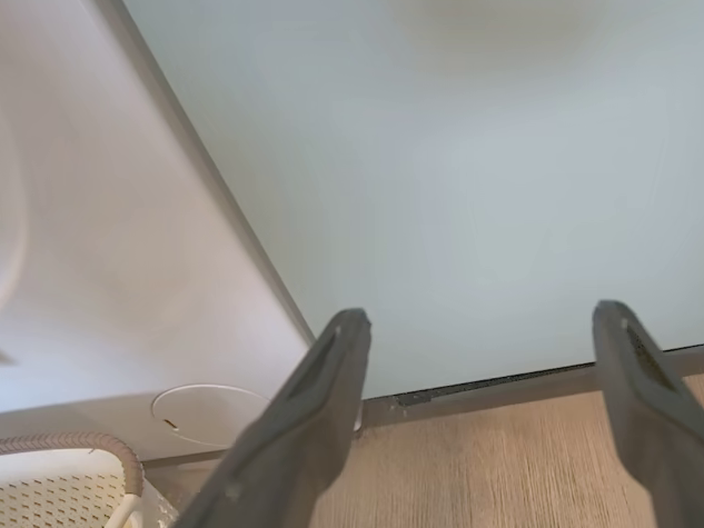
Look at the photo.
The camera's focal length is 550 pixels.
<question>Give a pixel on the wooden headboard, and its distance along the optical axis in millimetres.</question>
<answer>no wooden headboard in view</answer>
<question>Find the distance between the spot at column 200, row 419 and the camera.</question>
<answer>525 mm</answer>
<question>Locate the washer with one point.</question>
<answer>column 63, row 276</answer>
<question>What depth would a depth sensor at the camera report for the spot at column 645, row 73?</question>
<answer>259 mm</answer>
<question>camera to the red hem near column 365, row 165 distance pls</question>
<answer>not in this picture</answer>
